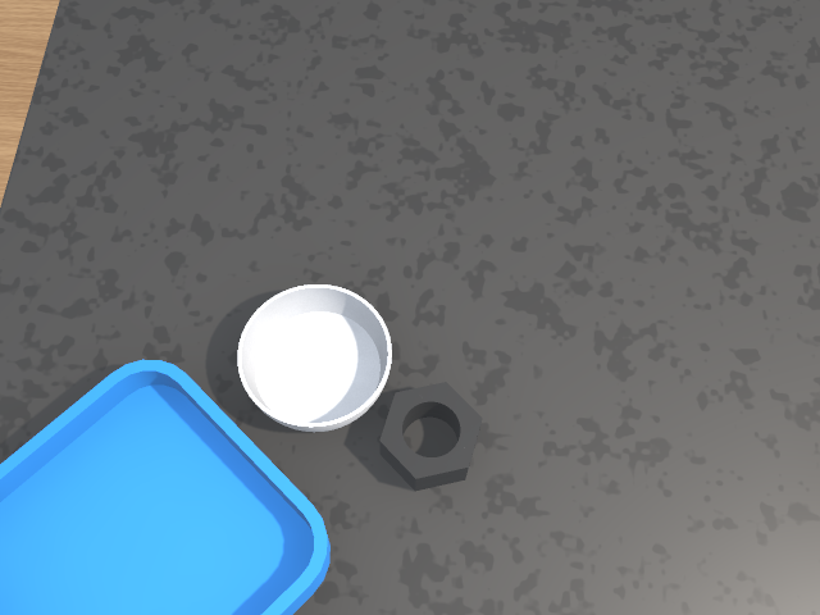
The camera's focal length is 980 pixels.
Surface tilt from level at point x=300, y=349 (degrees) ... 0
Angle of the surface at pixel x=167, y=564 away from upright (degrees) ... 90
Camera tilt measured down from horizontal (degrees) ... 65
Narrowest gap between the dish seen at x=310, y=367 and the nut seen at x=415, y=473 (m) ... 0.006
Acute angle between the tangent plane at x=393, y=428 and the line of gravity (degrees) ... 90
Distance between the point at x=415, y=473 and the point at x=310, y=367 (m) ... 0.074
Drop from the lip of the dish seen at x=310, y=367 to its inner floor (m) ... 0.018
